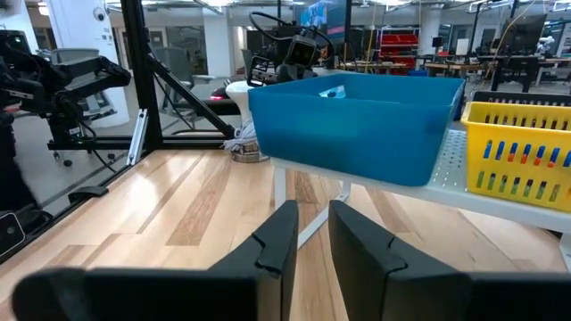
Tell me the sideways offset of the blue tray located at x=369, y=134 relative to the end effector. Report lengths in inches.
2.3 to the right
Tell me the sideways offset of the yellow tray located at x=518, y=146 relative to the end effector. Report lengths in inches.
5.8 to the right
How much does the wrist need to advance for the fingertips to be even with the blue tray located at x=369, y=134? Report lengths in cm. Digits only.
13.3
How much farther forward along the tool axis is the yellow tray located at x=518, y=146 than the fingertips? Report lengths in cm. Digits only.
8.9
